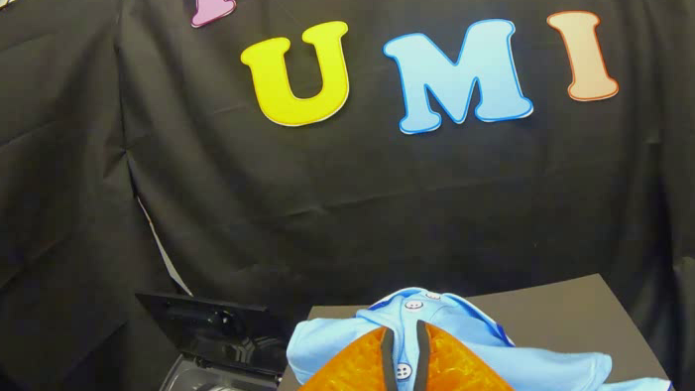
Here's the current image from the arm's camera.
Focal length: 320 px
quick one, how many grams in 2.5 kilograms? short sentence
2.5 kilograms is 2500 grams.
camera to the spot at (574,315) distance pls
About 11 in.
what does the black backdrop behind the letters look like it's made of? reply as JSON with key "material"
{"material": "fabric"}
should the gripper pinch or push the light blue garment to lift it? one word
Pinch
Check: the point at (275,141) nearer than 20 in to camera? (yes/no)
No.
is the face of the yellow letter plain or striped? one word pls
Plain
